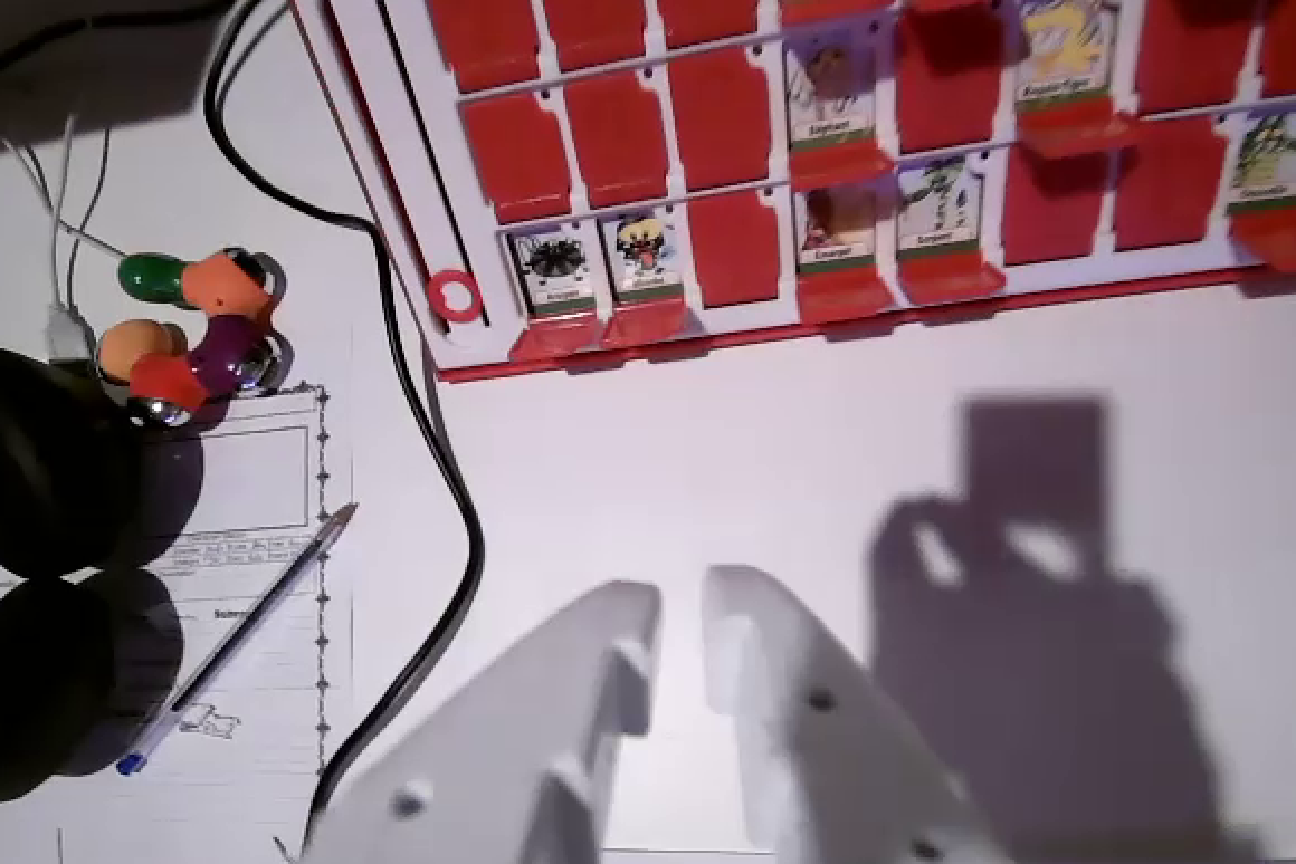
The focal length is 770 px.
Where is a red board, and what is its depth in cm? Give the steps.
Location: (718, 83)
Edges: (675, 125), (770, 109)
Size in pixels = √((770 - 675)² + (125 - 109)²) = 96 px
Actual size ≈ 2.8 cm
Distance = focal length × actual size / size in pixels = 770 × 2.8 / 96 = 22.5 cm
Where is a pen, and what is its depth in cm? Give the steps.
Location: (331, 530)
Edges: (121, 773), (351, 503)
Size in pixels = √((351 - 121)² + (773 - 503)²) = 355 px
Actual size ≈ 14.4 cm
Distance = focal length × actual size / size in pixels = 770 × 14.4 / 355 = 31.2 cm
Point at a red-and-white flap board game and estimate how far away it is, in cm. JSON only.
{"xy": [608, 179], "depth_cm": 24.3}
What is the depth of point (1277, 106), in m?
0.210
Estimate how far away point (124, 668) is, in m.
0.321
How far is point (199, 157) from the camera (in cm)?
34.3
